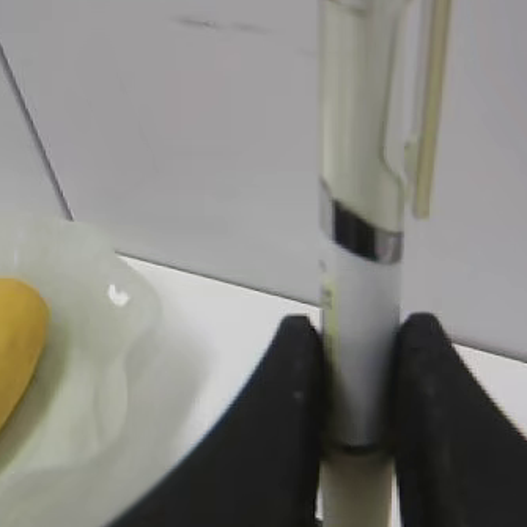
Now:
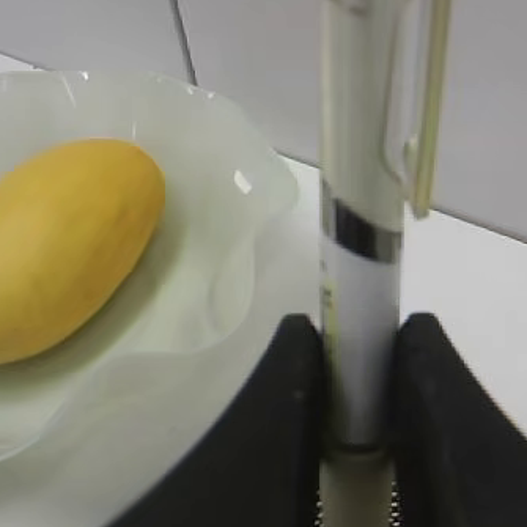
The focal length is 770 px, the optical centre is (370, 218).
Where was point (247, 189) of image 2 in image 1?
[124, 300]
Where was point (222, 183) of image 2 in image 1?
[97, 300]
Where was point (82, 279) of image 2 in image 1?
out of view
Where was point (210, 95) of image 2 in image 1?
[81, 226]
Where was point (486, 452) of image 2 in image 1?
on the gripper
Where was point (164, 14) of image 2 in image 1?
[33, 158]
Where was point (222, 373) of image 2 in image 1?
[109, 472]
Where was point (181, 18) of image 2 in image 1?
[49, 160]
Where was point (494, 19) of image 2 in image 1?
[302, 159]
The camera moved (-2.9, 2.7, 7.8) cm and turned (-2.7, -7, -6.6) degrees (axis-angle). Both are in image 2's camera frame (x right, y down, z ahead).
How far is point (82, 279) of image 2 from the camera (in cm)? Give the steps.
Same point in image 1: out of view, so can't triangulate
Estimated depth: about 29.5 cm
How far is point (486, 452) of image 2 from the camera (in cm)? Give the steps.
Same point in image 1: it moves with the camera, so can't triangulate
Estimated depth: about 8.2 cm
